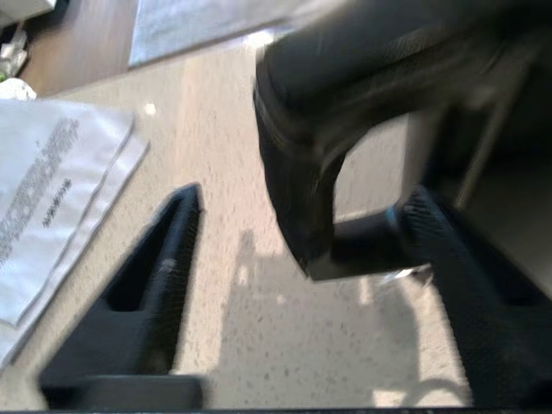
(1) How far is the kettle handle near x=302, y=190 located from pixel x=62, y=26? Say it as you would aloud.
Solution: two hundred seventy-eight centimetres
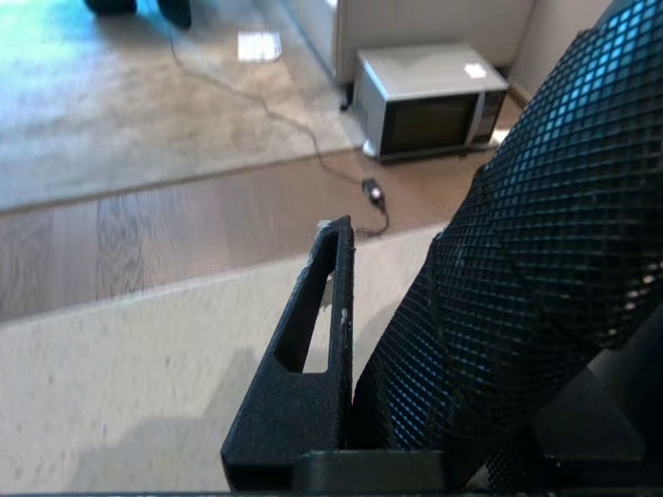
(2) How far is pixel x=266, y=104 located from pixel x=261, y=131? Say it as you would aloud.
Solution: twenty centimetres
